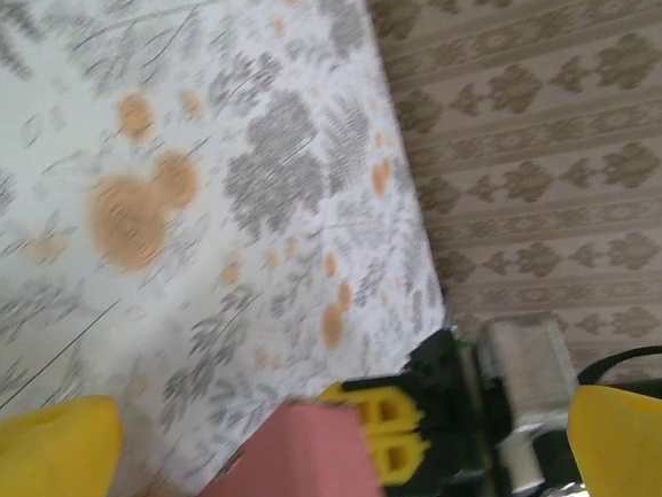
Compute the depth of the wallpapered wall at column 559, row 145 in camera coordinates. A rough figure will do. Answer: 634 millimetres.
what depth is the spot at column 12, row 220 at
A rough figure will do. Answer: 171 millimetres.
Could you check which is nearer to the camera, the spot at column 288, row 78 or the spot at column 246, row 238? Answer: The spot at column 246, row 238.
